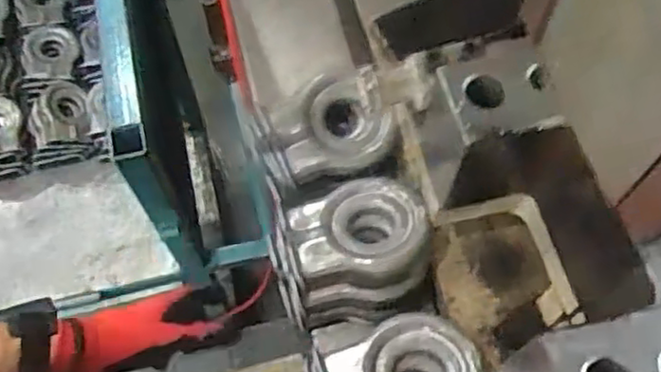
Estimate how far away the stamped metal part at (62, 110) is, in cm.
115.9
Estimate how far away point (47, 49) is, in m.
1.214
